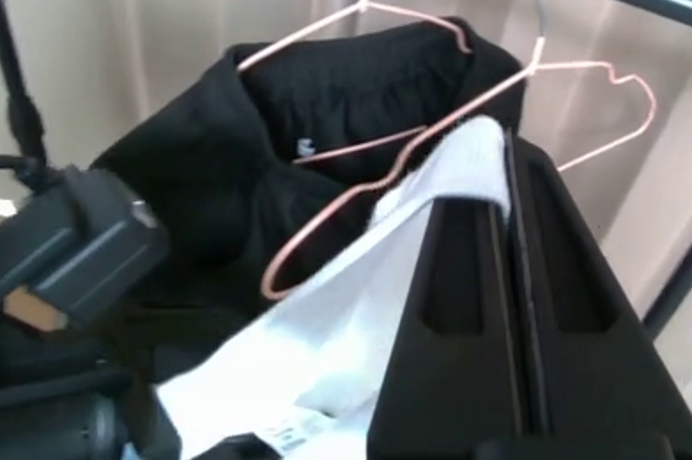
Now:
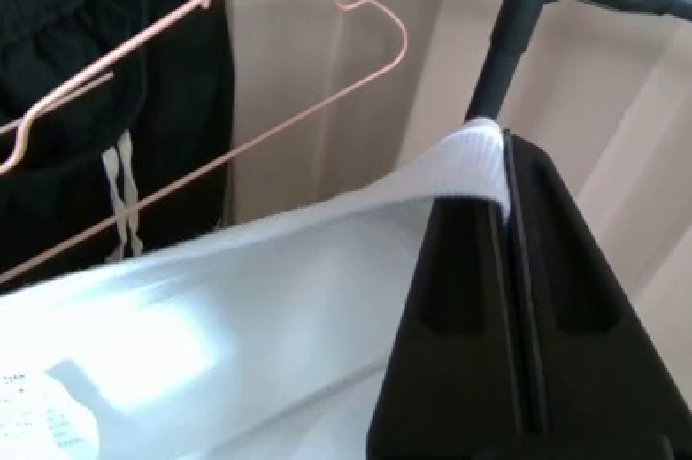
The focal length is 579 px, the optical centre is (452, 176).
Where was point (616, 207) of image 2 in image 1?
out of view
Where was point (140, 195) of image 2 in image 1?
hidden
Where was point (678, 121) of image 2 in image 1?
out of view
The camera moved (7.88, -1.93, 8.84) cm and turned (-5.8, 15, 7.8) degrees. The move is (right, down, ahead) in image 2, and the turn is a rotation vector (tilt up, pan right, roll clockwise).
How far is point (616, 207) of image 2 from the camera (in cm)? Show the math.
In image 1: out of view, so can't triangulate
Depth by eye ≈ 75.4 cm
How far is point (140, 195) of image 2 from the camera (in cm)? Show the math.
In image 1: hidden, so can't triangulate
Depth by eye ≈ 50.8 cm
